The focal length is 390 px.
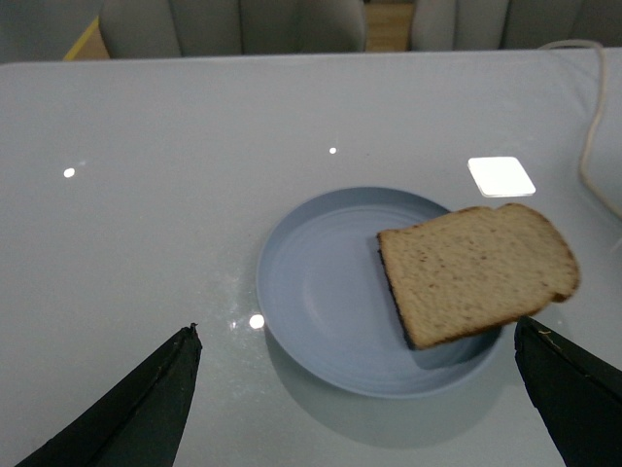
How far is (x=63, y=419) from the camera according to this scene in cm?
26.4

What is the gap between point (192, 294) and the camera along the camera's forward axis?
326 millimetres

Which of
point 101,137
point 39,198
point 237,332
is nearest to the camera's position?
point 237,332

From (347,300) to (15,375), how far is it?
25.6 cm

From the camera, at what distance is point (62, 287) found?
1.094 ft

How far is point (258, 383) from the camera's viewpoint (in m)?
0.277

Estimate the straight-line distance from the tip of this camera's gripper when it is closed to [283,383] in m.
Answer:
0.195

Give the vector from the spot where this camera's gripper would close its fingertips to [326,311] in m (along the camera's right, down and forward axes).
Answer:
(0.003, 0.036, 0.208)

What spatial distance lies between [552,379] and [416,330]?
19.2 centimetres

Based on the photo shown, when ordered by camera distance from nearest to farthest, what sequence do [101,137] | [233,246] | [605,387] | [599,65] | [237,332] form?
1. [605,387]
2. [237,332]
3. [233,246]
4. [101,137]
5. [599,65]

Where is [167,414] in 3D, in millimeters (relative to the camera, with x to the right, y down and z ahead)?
(-31, 37, 82)

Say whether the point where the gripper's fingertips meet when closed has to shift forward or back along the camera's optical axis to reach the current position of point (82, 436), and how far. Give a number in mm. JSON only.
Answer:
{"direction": "back", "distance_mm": 37}

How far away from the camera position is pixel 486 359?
255 millimetres

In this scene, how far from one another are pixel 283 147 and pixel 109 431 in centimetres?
41.9

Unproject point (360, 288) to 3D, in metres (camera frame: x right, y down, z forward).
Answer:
(0.041, 0.041, 0.325)

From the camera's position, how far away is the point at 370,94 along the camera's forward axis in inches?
21.27

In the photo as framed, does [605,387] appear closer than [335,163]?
Yes

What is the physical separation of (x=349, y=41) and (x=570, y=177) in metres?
0.437

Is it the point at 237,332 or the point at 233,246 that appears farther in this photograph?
the point at 233,246

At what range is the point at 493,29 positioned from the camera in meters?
0.763

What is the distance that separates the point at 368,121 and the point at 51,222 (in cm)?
37.7

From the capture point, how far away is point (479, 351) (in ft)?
0.890

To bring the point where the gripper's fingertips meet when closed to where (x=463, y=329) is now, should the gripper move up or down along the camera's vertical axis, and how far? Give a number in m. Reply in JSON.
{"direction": "down", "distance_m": 0.040}

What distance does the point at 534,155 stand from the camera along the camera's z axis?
1.474 ft

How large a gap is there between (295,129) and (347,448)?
1.186 feet

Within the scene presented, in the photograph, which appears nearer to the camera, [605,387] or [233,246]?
[605,387]

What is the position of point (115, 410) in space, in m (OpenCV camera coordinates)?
(-0.036, 0.031, 0.070)
